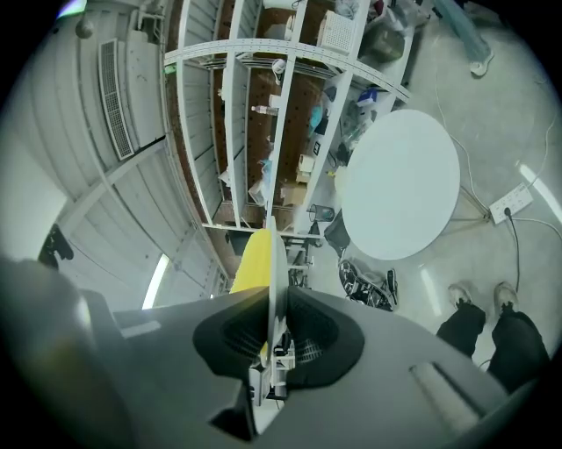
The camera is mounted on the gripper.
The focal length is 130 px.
(1) Is the spot at pixel x=309, y=243 nearer the camera than the spot at pixel x=320, y=199 is? Write 1 for yes and 0 for no.
Solution: 0
(2) How much distance separates the camera from the table near x=403, y=185?
Solution: Along the camera's viewing axis, the table near x=403, y=185 is 0.3 meters out.
(3) Which is farther away in this picture, the spot at pixel x=232, y=234 or the spot at pixel x=304, y=281?
Solution: Of the spot at pixel x=232, y=234 and the spot at pixel x=304, y=281, the more remote from the camera is the spot at pixel x=304, y=281.
(4) Please determine whether the spot at pixel x=385, y=277 is closer to the camera than the spot at pixel x=173, y=203. Write 1 for yes and 0 for no.
Solution: 1
(5) What's the distance from my viewpoint to the spot at pixel x=317, y=171?
Solution: The photo places the spot at pixel x=317, y=171 at a depth of 1.2 meters.
(6) Give an estimate of the distance between the spot at pixel x=317, y=171 and the table near x=403, y=185.
Solution: Taking depth into account, the spot at pixel x=317, y=171 and the table near x=403, y=185 are 1.0 meters apart.
